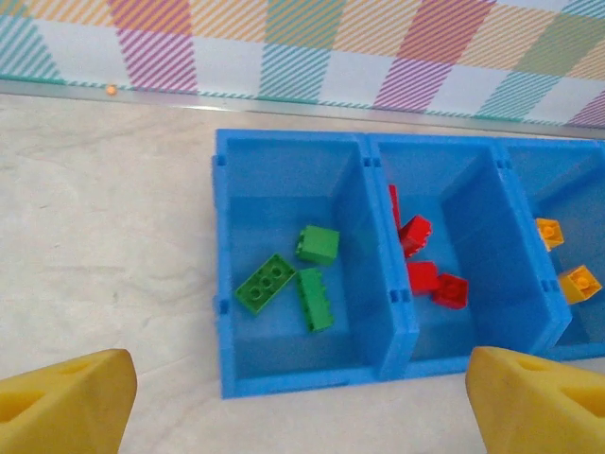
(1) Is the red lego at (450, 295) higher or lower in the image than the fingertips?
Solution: Higher.
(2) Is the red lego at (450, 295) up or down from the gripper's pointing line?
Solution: down
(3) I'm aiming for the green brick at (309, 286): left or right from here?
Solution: right
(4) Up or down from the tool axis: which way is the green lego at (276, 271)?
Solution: down
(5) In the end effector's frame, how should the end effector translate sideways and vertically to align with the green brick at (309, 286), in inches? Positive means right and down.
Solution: [+0.5, +6.0]
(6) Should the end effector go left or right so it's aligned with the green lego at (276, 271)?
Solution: left
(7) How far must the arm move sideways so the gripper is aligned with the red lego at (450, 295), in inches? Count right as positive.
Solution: +7.0
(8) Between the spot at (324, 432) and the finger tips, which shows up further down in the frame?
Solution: The spot at (324, 432).
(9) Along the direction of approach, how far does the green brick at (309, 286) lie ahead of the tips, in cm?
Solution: 25.4
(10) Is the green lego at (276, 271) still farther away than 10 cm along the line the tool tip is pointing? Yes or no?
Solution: Yes.
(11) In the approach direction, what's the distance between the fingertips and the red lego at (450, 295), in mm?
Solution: 281
